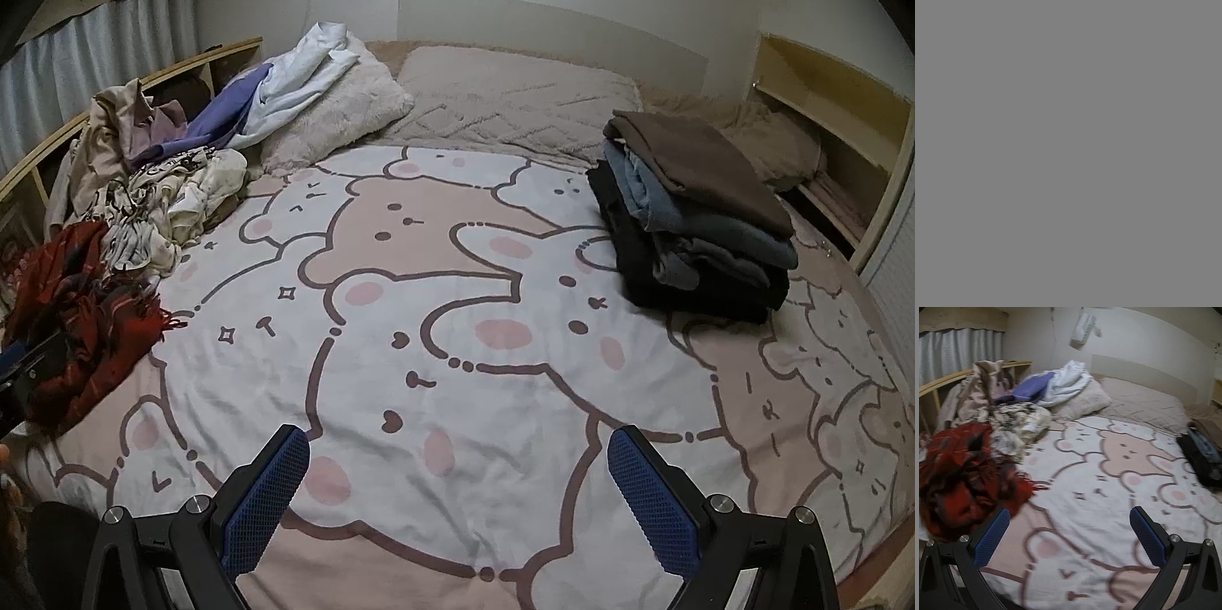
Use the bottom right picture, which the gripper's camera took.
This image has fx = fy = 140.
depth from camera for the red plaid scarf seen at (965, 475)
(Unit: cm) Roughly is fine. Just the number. 25
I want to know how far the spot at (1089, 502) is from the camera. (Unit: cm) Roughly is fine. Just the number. 35
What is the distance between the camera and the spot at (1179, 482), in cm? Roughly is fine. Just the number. 41
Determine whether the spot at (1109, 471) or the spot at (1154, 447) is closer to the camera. spot at (1109, 471)
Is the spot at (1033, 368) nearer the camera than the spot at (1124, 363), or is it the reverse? spot at (1124, 363)
